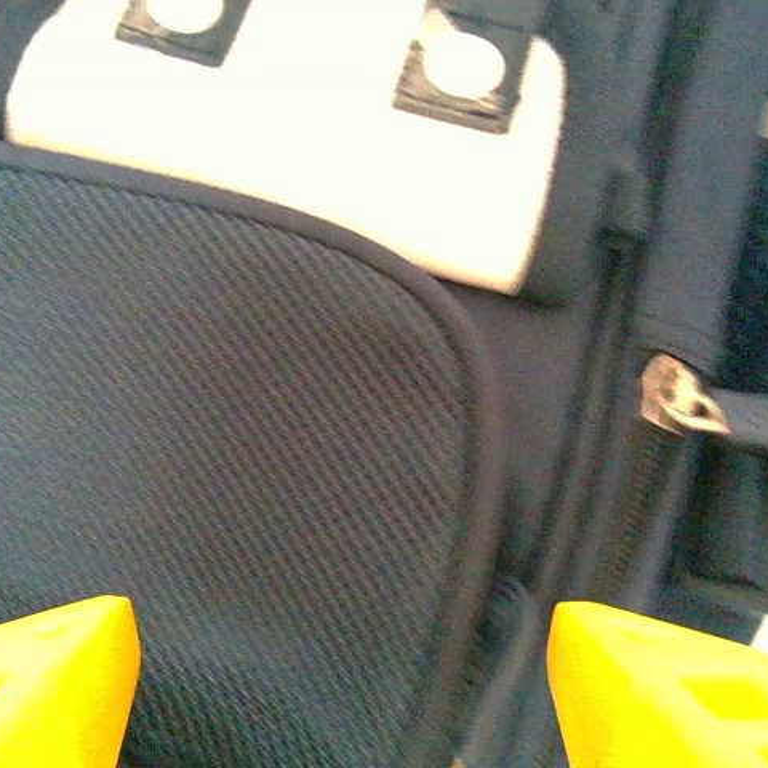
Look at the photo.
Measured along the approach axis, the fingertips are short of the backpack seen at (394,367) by 2.9 cm.
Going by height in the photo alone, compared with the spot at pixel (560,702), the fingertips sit higher.
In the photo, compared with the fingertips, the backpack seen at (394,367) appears higher.
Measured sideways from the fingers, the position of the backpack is 0.8 cm right.
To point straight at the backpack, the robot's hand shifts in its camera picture up.
